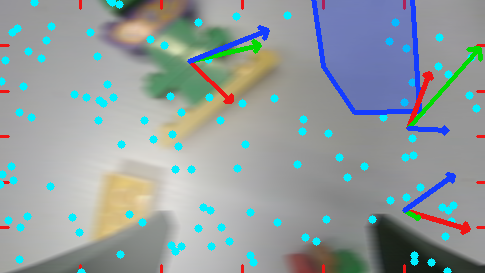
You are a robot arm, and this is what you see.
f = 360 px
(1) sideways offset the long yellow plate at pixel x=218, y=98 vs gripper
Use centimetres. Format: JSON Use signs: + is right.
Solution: {"right_cm": -3.9}
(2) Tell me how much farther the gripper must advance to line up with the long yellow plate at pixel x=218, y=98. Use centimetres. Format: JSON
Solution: {"answer_cm": 10.4}
